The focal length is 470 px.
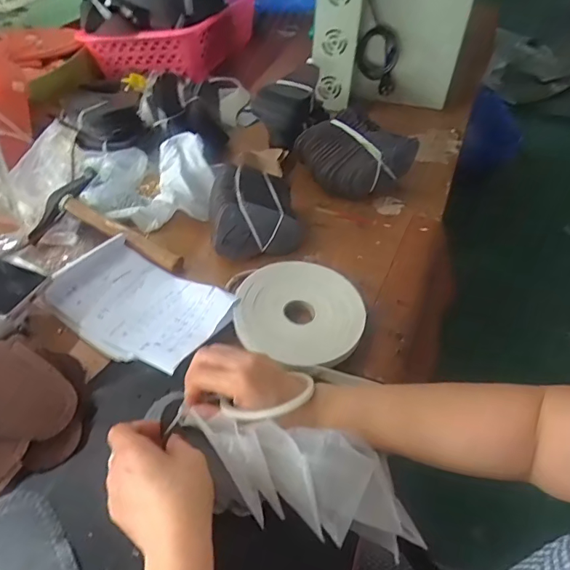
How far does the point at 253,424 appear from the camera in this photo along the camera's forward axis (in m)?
0.405

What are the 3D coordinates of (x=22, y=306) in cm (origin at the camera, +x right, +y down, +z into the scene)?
(-29.4, 2.4, 52.4)

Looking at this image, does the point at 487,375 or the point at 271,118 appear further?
the point at 487,375

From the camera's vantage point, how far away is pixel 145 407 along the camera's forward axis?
0.489 meters

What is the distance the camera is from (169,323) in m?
0.578

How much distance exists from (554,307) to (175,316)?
1405mm

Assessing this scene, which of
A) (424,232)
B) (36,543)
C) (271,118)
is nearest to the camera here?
(36,543)

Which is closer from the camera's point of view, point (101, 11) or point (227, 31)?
point (101, 11)

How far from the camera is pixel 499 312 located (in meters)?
1.608

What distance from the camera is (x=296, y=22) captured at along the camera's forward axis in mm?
1503

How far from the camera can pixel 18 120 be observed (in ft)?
2.877

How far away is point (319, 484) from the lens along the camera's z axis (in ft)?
1.324

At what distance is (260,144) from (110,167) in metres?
0.303

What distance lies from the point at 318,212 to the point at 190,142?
226 millimetres

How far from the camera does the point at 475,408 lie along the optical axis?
42.3 cm

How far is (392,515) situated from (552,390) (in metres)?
0.185

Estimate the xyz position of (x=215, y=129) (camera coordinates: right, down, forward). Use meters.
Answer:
(-0.128, -0.287, 0.866)

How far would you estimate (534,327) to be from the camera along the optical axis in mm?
1526

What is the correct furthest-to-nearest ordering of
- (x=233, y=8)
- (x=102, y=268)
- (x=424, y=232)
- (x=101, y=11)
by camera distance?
(x=233, y=8) > (x=101, y=11) > (x=424, y=232) > (x=102, y=268)

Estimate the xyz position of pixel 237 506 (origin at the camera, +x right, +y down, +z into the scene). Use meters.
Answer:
(-0.042, 0.194, 0.410)

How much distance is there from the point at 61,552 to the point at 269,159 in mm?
652

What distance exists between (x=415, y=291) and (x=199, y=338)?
300mm
